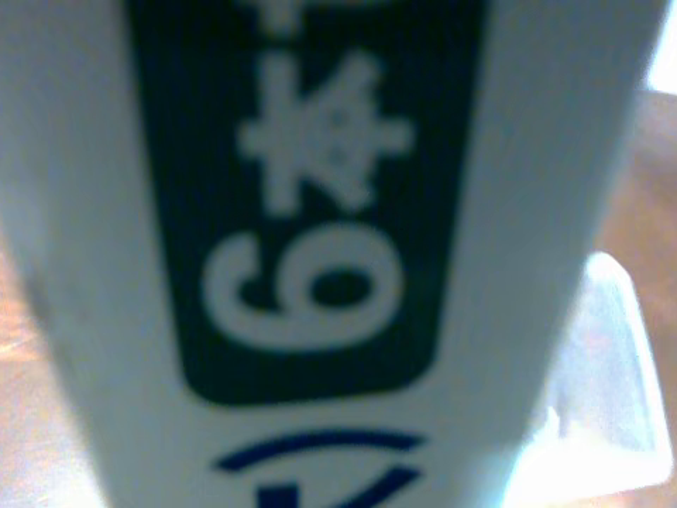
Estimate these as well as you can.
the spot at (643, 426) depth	511mm
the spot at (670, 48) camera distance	630mm
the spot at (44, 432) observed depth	332mm
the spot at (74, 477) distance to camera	331mm
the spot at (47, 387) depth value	341mm
